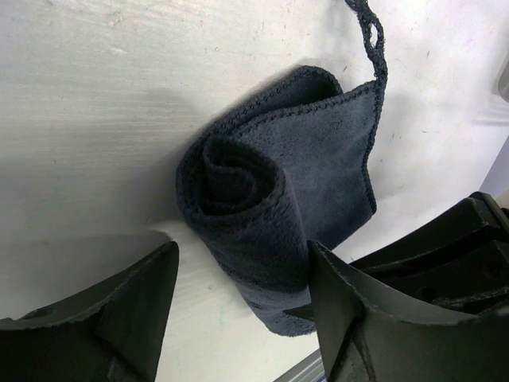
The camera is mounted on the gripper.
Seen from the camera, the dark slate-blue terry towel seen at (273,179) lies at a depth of 0.116 metres.
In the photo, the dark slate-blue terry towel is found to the right of the gripper.
